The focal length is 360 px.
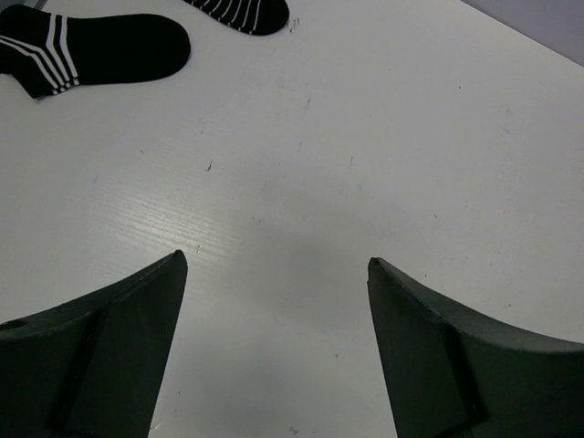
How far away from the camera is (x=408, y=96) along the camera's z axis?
46.6 centimetres

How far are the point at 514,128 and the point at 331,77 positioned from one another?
0.907ft

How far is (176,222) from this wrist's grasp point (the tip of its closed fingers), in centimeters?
24.1

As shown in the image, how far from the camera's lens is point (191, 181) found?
0.375 m

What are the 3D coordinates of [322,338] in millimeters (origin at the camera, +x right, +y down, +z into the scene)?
(34, 123, 377)

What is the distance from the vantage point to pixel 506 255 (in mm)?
456

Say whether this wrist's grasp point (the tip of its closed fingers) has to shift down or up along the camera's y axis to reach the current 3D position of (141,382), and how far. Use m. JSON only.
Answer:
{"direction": "down", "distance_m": 0.031}

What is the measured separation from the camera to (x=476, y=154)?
475 mm

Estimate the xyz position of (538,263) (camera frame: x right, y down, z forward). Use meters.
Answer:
(0.328, 0.055, 0.467)

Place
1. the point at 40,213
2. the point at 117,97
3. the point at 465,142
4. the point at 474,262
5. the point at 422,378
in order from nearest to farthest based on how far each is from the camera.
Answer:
the point at 422,378
the point at 40,213
the point at 117,97
the point at 474,262
the point at 465,142

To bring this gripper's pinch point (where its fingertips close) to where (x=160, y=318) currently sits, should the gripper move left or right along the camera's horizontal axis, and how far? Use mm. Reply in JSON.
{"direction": "left", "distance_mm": 38}

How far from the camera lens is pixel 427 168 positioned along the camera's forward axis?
45.1 cm

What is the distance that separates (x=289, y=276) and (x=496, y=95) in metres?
0.399

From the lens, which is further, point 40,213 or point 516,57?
point 516,57

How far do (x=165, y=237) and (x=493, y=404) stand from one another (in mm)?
338

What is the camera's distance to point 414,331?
9.3 cm

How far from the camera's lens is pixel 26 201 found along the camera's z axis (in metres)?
0.333

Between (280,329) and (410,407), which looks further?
(280,329)

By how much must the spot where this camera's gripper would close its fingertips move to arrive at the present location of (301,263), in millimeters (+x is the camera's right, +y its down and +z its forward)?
(18, 28, 238)

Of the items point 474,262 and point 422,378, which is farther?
point 474,262

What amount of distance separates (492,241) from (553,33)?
1.134 ft

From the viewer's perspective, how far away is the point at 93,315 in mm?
83

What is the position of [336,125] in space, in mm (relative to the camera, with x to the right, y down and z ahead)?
(55, -116, 431)

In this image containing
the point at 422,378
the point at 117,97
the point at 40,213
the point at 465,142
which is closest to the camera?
the point at 422,378

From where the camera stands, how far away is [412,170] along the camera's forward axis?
0.445m

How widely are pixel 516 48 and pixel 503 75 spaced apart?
59 mm

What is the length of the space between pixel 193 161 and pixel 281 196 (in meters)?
0.101
